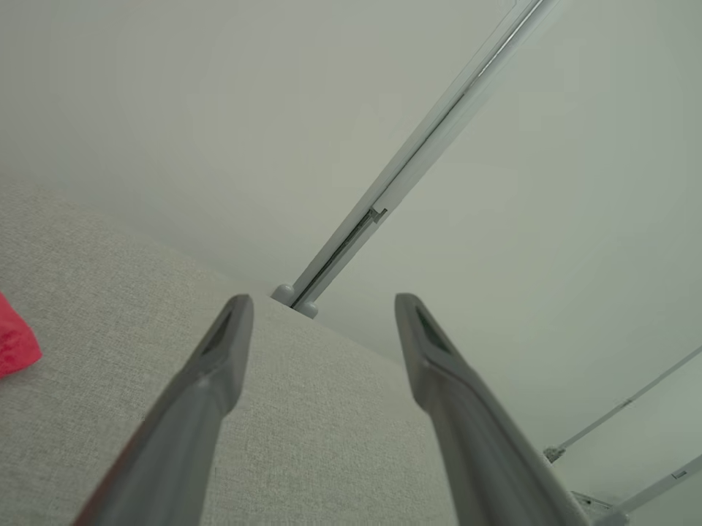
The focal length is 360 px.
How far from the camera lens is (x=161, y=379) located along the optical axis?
0.819ft

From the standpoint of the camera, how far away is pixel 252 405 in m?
0.286

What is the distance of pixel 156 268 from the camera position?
355 mm

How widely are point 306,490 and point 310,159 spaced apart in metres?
0.564

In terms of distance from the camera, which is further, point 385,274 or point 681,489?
point 681,489

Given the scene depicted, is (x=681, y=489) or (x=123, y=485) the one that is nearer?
(x=123, y=485)

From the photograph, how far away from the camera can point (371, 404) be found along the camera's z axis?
40.1 cm

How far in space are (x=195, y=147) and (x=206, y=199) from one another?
97 millimetres

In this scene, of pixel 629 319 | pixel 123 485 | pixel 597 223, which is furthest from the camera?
pixel 629 319

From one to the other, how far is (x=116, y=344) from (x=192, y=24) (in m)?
0.538

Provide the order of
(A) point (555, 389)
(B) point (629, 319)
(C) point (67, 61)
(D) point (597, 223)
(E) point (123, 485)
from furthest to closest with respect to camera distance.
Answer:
1. (A) point (555, 389)
2. (B) point (629, 319)
3. (D) point (597, 223)
4. (C) point (67, 61)
5. (E) point (123, 485)

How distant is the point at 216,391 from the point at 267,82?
0.641m

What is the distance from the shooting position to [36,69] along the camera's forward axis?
542mm

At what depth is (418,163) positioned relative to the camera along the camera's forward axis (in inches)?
27.93

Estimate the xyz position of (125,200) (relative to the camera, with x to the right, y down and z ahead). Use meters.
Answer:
(-0.429, -0.120, 0.661)

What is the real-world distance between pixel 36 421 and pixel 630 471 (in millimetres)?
1762

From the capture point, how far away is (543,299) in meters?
0.900

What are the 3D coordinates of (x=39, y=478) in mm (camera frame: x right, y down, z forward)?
(-156, 108, 160)

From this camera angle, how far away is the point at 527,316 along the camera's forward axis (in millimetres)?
919

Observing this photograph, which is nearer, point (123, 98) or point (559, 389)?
point (123, 98)

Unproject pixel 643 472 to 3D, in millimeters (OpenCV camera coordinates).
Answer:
(1068, 763, 1276)

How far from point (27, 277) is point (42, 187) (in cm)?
16.7

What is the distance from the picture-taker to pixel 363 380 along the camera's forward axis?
435mm
